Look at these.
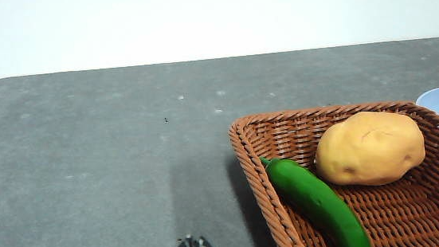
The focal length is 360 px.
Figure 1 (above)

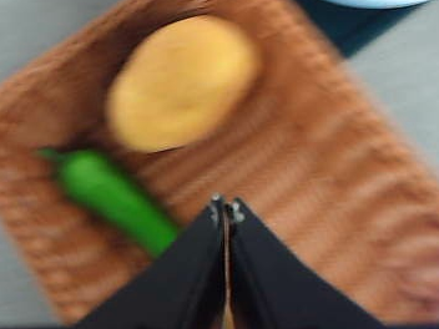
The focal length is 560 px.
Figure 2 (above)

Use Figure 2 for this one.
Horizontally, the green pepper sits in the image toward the left.
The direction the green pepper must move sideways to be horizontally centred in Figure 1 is left.
